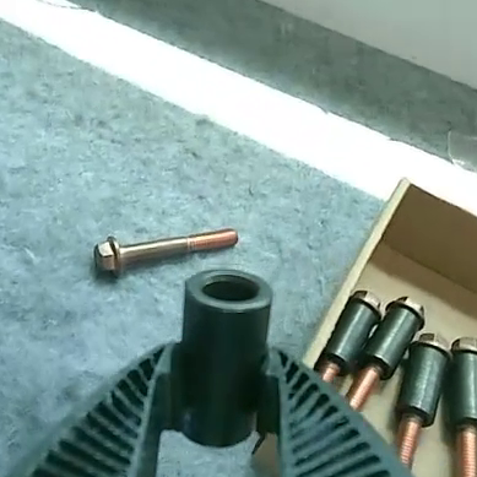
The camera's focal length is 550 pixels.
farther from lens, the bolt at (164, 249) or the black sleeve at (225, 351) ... bolt
